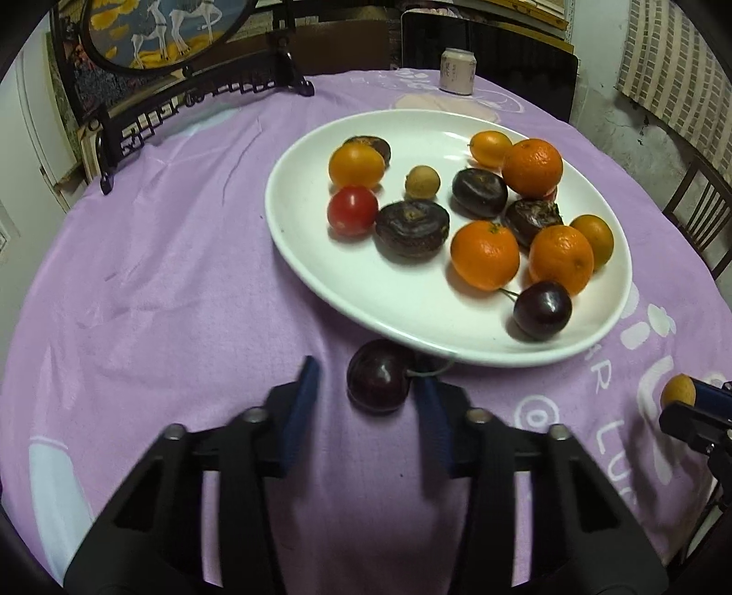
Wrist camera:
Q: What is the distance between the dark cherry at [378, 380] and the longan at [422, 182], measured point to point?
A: approx. 13.1 cm
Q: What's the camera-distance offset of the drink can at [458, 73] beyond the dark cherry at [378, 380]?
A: approx. 26.1 cm
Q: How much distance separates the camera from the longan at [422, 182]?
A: approx. 17.3 cm
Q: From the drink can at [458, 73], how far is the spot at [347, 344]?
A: approx. 49.8 cm
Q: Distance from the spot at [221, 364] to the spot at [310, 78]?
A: approx. 60.1 cm
